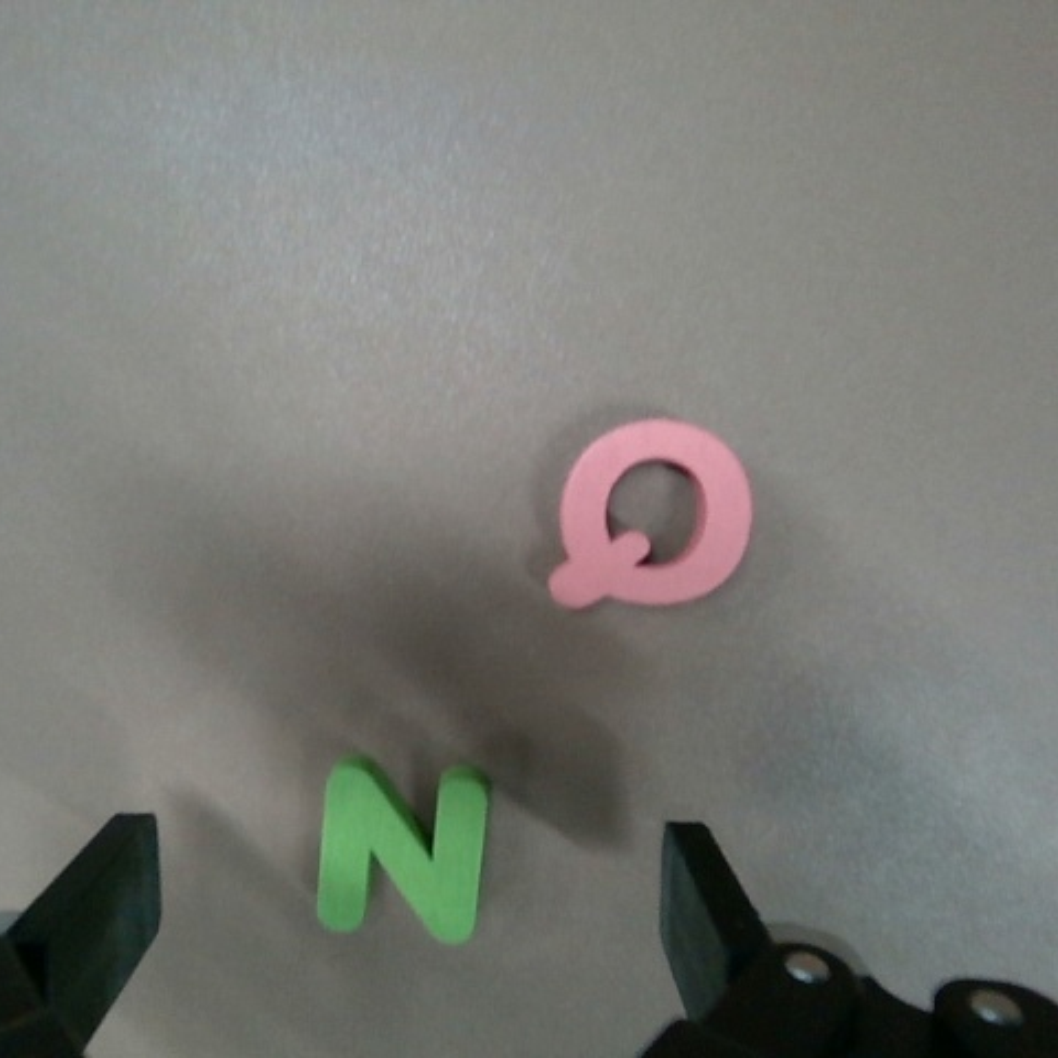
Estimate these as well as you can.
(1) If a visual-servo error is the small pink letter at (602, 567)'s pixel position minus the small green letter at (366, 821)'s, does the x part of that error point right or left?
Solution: Right.
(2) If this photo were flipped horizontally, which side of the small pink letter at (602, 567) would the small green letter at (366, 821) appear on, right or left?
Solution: Right.
